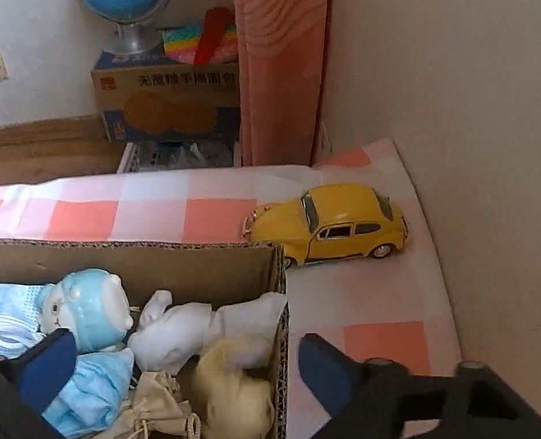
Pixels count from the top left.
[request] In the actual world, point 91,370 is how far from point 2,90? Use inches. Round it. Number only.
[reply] 49
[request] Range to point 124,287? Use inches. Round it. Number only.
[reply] 9
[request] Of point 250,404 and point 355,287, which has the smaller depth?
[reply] point 250,404
